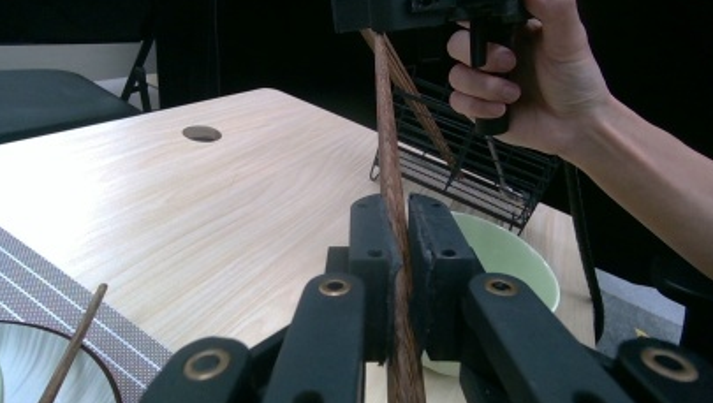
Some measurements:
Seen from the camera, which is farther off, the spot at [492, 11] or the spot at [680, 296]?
The spot at [680, 296].

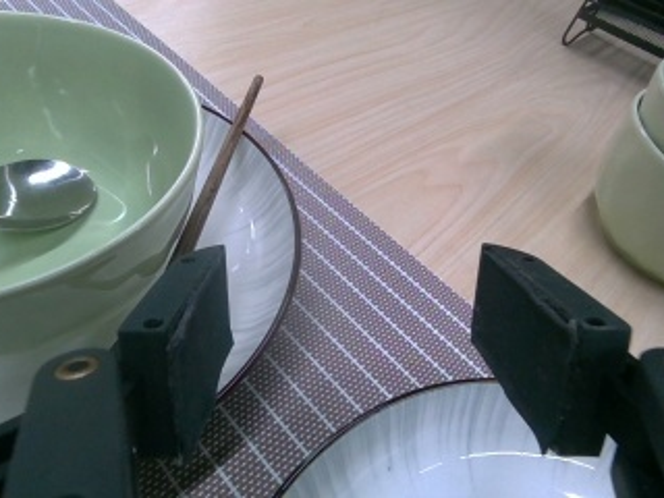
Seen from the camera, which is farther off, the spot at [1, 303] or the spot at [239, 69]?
The spot at [239, 69].

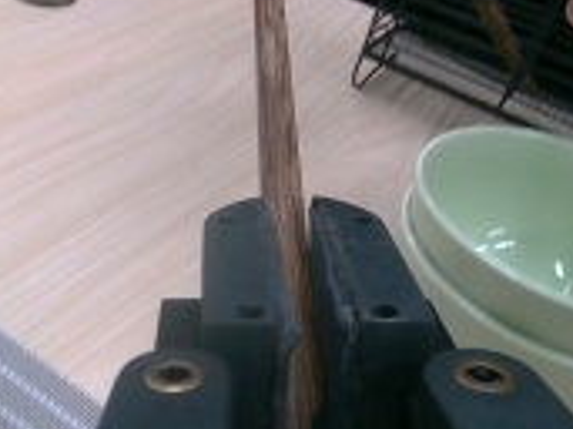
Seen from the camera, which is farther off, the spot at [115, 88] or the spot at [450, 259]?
The spot at [115, 88].

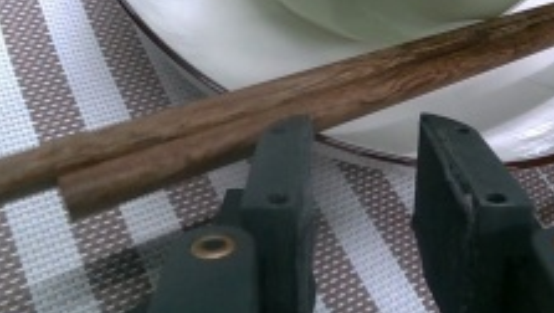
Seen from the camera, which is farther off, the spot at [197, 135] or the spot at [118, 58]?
The spot at [118, 58].

